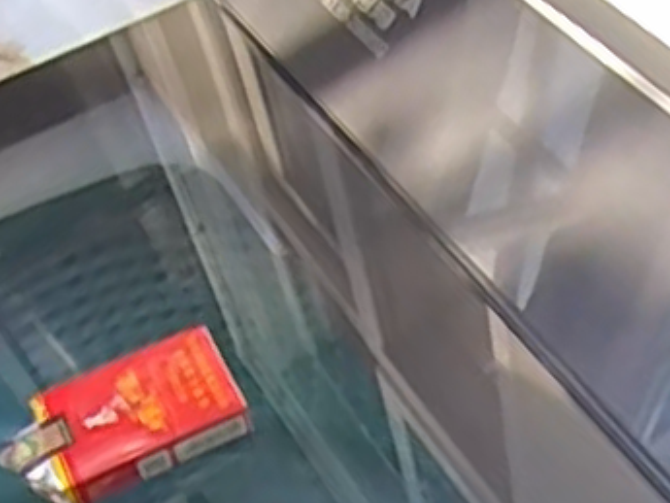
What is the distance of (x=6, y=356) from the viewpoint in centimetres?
87.6

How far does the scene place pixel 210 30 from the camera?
1.830m

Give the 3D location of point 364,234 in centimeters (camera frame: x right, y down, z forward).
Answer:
(4.4, -2.7, 180.9)

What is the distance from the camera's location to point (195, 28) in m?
1.797

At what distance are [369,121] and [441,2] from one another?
77mm

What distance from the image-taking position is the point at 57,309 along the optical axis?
0.868 m

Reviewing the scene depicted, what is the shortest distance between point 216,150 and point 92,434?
1659 millimetres

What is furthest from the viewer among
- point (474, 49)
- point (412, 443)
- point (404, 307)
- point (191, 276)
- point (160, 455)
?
point (412, 443)

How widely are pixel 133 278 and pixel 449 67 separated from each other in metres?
0.353

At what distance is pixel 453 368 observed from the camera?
1975mm

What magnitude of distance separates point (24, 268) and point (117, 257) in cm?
7.4

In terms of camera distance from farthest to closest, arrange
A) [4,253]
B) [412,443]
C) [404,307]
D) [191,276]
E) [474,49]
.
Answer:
1. [412,443]
2. [404,307]
3. [191,276]
4. [4,253]
5. [474,49]

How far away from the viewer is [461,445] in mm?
2042

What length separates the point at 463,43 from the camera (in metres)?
0.639

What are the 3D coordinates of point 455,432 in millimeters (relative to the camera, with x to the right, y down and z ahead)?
(204, 306, 2039)

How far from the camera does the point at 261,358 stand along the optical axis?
2816 mm

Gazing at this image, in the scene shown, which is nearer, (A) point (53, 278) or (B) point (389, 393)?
(A) point (53, 278)

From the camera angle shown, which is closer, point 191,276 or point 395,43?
point 395,43

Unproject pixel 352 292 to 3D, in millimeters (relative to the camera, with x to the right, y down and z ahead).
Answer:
(28, 66, 1942)

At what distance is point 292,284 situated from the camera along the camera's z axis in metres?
2.652

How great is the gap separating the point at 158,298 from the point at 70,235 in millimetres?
121

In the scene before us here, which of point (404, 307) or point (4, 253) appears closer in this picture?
point (4, 253)

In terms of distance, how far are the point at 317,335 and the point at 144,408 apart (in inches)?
88.56
